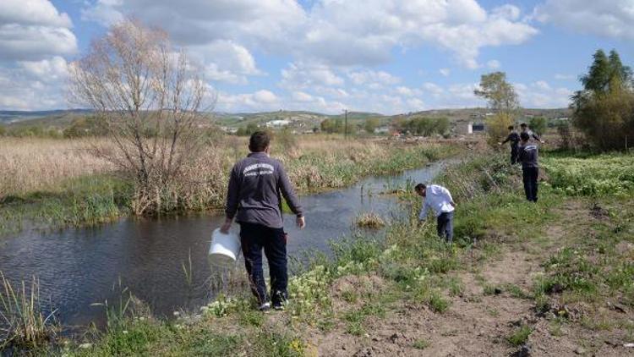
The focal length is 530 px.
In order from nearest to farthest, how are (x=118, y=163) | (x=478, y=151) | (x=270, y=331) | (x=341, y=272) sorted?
(x=270, y=331), (x=341, y=272), (x=118, y=163), (x=478, y=151)

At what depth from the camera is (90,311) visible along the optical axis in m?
7.97

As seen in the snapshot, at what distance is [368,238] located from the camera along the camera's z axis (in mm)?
11633

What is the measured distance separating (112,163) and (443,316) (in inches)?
580

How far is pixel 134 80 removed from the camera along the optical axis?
1574cm

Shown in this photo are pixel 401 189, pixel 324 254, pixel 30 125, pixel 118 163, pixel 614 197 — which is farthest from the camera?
pixel 30 125

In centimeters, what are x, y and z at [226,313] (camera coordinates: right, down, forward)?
(-104, 155, 612)

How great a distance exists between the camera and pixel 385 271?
24.8 feet

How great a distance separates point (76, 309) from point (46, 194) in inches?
459

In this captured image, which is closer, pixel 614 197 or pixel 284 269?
pixel 284 269

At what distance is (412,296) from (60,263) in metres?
7.56

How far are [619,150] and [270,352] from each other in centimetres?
2960

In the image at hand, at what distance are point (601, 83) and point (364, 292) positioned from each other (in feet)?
116

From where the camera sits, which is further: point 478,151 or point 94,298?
point 478,151

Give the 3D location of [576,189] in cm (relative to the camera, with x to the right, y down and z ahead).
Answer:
(706, 29, 1448)

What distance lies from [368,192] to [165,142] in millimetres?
8381

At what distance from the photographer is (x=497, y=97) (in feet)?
139

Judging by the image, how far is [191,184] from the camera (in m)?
17.1

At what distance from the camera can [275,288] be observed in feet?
20.5

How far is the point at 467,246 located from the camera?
907 cm

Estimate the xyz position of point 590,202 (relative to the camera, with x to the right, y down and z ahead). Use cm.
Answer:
(661, 58, 1284)

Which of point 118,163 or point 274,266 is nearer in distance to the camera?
point 274,266

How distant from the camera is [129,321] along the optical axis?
20.8 feet
